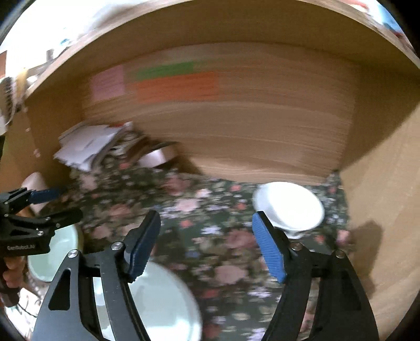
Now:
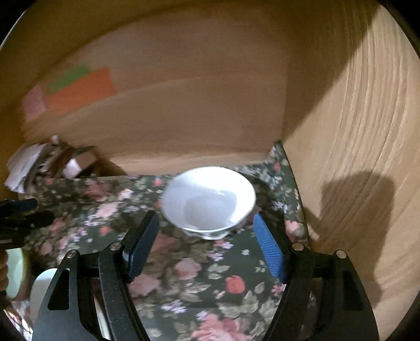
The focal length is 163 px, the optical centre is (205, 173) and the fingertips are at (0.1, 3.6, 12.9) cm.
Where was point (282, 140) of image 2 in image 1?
[340, 170]
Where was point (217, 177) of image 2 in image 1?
[291, 192]
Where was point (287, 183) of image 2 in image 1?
[342, 203]
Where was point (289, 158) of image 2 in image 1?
[343, 184]
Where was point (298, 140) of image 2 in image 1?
[353, 172]
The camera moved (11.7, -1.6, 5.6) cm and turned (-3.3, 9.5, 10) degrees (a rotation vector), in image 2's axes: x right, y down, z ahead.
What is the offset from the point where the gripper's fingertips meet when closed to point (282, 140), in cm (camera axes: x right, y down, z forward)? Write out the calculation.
In image 1: (340, 170)
Lens distortion: too large to triangulate
Estimated depth: about 28.7 cm
Right of the camera: about 15.1 cm
Down from the camera: about -6.4 cm
From the fingertips = (right, down, depth) - fingertips = (15.1, -6.4, 28.7) - (0.1, 3.6, 12.9) = (15.0, -10.0, 15.8) cm
Between the fingers? no
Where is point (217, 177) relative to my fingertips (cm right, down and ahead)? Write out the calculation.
In image 1: (291, 192)
Lens distortion: too large to triangulate
Estimated depth: about 29.4 cm
Right of the camera = (x - centre x) * depth / focal length = (217 - 205) * 29.4 / 163 = 2.2 cm
Down from the camera = (y - centre y) * depth / focal length = (177 - 173) * 29.4 / 163 = 0.7 cm
From the fingertips = (right, down, depth) - fingertips = (2.2, 0.7, 29.4) - (0.1, 3.6, 12.9) = (2.1, -2.9, 16.5) cm
Between the fingers? no
